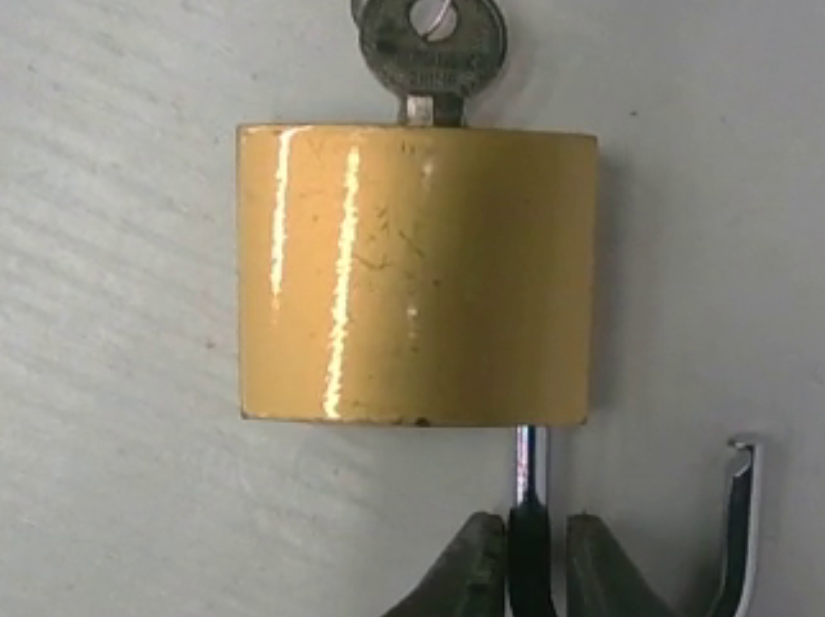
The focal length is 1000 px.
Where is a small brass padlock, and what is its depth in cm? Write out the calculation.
Location: (416, 252)
Edges: (239, 186), (595, 186)
Span in the image = 595 - 239 = 356 px
Real span: about 4.7 cm
Distance from the camera = focal length * real span / span in the image = 1000 * 4.7 / 356 = 13.2 cm
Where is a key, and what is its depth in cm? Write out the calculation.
Location: (431, 72)
Edges: (379, 80), (498, 9)
Span in the image = sqrt((498 - 379)^2 + (80 - 9)^2) = 139 px
Real span: about 1.9 cm
Distance from the camera = focal length * real span / span in the image = 1000 * 1.9 / 139 = 13.7 cm
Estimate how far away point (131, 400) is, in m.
0.148
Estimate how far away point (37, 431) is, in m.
0.148
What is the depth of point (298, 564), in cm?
15.2
